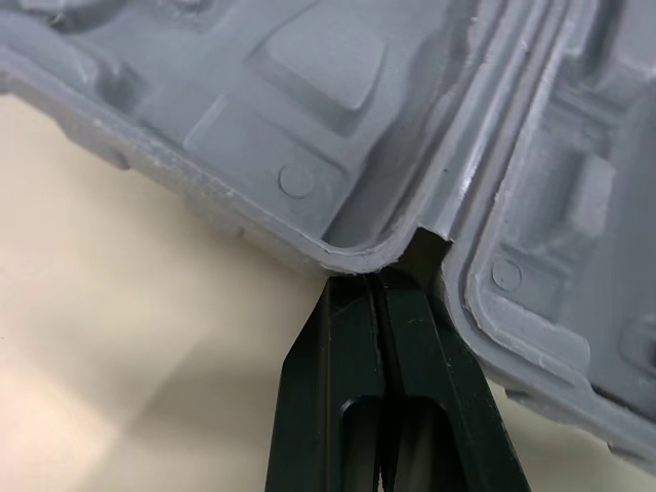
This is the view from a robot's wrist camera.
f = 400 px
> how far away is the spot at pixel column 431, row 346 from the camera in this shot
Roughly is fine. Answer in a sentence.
The depth at the spot at pixel column 431, row 346 is 6 cm.
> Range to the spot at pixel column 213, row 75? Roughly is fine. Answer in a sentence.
Seen from the camera, the spot at pixel column 213, row 75 lies at a depth of 10 cm.
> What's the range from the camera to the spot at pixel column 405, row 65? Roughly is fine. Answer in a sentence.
The image puts the spot at pixel column 405, row 65 at a depth of 11 cm.
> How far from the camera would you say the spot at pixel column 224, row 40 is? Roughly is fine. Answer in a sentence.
The estimated depth of the spot at pixel column 224, row 40 from the camera is 10 cm.
